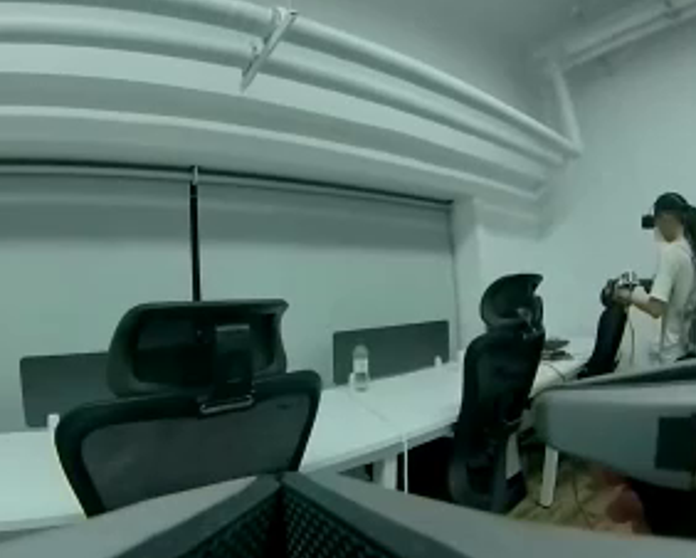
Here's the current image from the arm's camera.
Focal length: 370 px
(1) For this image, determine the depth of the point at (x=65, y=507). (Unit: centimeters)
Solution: 49.9 cm
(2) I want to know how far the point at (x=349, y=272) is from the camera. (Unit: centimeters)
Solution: 193.9 cm
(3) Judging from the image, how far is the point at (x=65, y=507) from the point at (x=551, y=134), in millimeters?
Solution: 2551 mm
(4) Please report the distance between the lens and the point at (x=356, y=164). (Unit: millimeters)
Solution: 1808 mm
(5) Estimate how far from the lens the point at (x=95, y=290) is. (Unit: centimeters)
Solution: 122.1 cm
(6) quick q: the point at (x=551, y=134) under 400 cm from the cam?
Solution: yes
